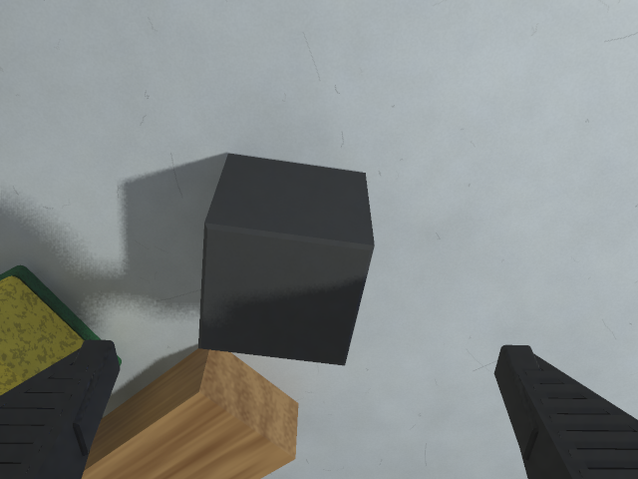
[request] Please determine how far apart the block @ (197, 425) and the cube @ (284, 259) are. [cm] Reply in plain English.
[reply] Close to 10.2 cm.
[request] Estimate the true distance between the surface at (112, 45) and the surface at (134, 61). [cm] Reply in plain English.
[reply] 0.8 cm or so.
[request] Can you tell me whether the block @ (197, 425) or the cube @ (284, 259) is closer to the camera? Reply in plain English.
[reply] I'd say the cube.
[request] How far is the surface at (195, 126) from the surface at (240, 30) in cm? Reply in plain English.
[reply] approx 3.5 cm
